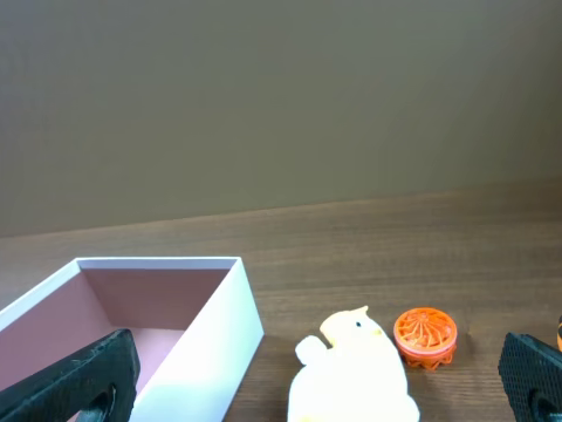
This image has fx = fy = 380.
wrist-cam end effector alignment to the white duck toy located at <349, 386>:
1.2 cm right, then 13.1 cm down
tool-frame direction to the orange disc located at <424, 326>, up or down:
down
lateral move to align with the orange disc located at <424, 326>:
8.0 cm right
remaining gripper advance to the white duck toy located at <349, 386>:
10.1 cm
